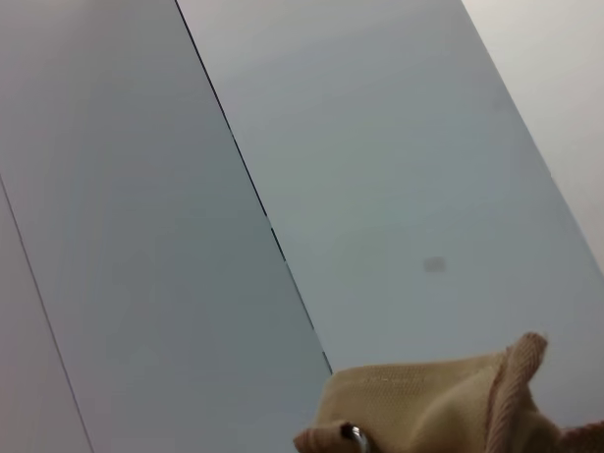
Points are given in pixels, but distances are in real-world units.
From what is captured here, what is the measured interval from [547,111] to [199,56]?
0.480 m

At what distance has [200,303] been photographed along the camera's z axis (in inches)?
25.40

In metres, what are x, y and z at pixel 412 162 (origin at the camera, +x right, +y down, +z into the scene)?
(0.139, -0.080, 0.755)

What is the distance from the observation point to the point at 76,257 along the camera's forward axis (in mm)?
553

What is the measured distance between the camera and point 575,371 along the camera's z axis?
67.8 cm

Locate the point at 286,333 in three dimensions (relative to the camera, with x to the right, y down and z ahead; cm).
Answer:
(-1.9, 13.1, 73.0)

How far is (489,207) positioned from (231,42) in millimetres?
422

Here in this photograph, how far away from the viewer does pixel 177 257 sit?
0.649 meters

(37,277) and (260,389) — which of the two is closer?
(37,277)

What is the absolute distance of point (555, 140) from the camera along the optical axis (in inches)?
28.16

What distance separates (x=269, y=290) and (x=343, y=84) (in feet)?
0.945

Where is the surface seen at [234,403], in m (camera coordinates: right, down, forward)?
(-0.070, 0.183, 0.620)

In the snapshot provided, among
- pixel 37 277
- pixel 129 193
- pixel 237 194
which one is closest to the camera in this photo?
pixel 37 277

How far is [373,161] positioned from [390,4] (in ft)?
0.675

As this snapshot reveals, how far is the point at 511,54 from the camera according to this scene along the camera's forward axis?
2.416 feet

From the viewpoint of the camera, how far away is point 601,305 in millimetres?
677

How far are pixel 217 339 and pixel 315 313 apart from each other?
16.6cm

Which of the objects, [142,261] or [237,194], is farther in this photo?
[237,194]

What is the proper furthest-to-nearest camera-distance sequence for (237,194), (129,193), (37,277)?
(237,194), (129,193), (37,277)

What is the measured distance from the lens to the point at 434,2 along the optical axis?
2.512 ft

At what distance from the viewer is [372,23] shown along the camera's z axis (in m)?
0.786

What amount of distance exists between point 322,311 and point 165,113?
321mm

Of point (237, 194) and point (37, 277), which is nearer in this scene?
point (37, 277)
